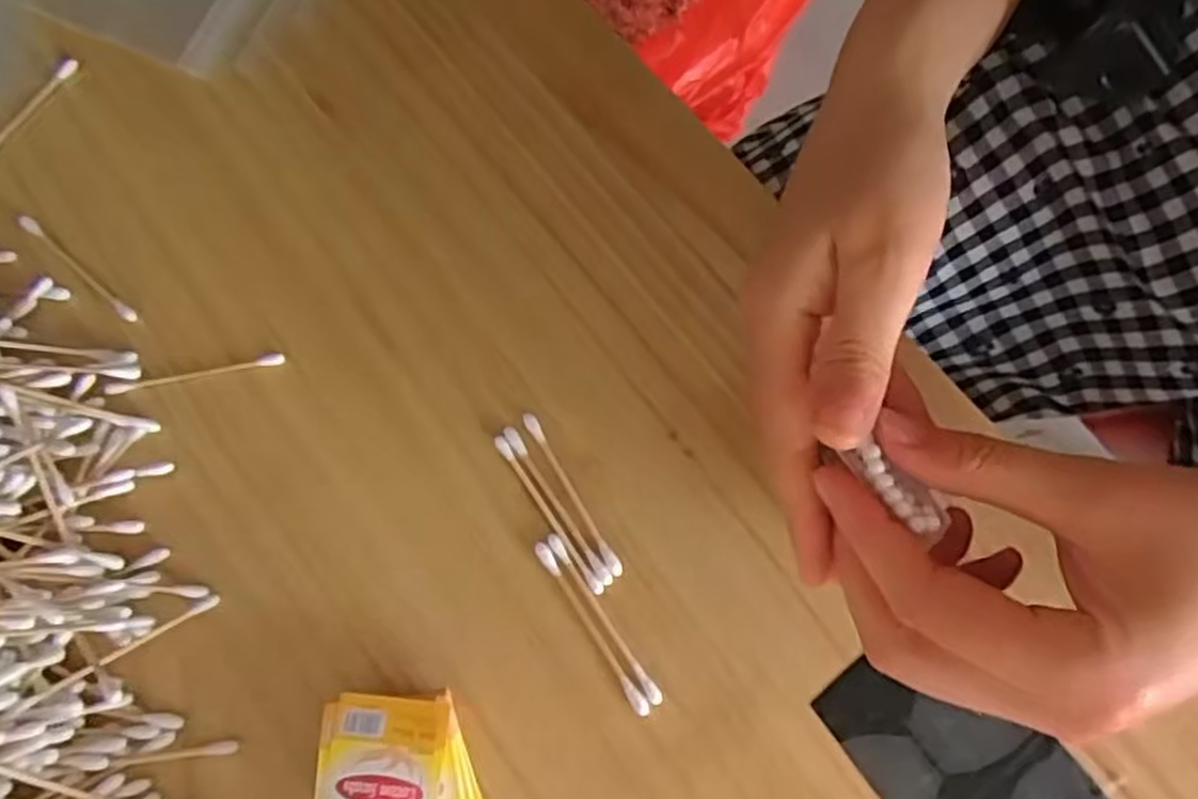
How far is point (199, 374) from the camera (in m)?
0.334
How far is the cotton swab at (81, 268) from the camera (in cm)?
34.8
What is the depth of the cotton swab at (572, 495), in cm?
32.0
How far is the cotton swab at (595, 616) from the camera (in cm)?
30.7
